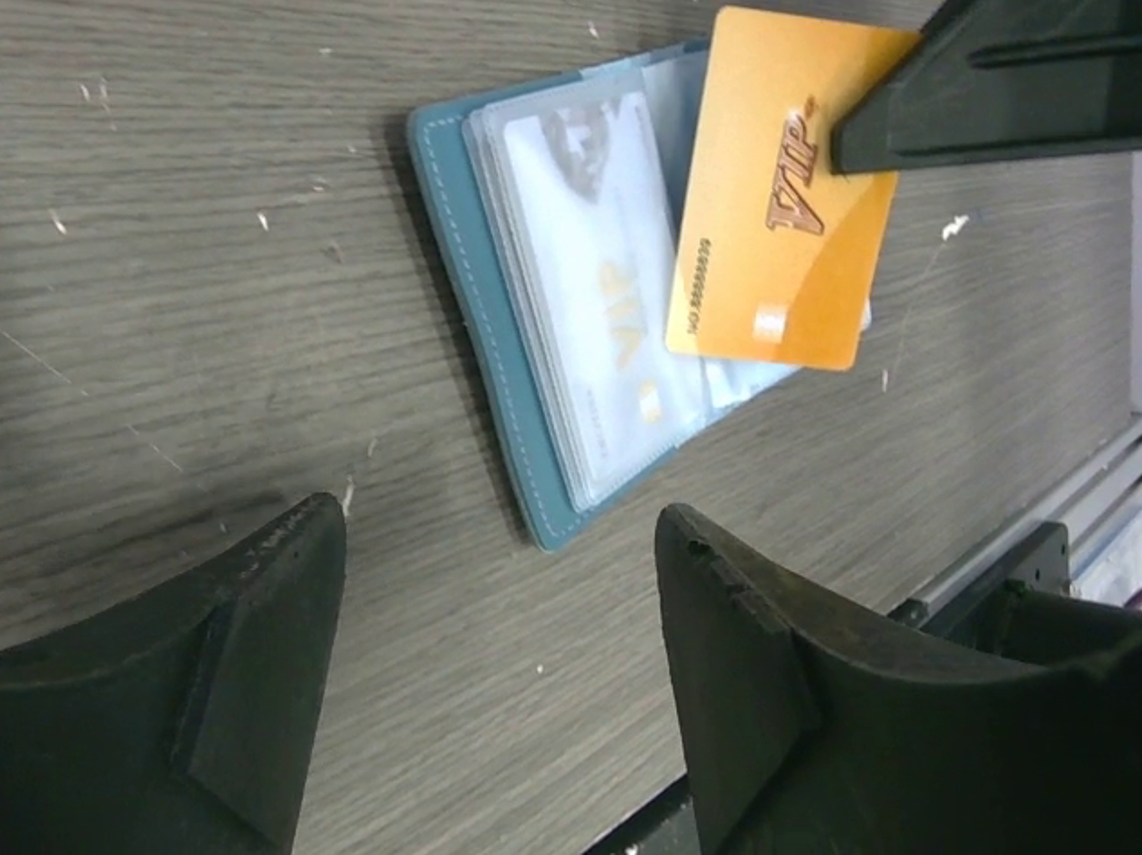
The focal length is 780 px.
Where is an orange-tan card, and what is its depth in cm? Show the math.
Location: (783, 222)
Endpoints: (689, 176), (890, 207)
Size in pixels = √((890 − 689)² + (207 − 176)²) = 203 px
True size ≈ 5.4 cm
Depth = focal length × true size ÷ size in pixels = 780 × 5.4 ÷ 203 = 20.7 cm
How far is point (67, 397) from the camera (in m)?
0.128
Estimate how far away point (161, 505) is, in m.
0.138
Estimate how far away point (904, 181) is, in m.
0.306
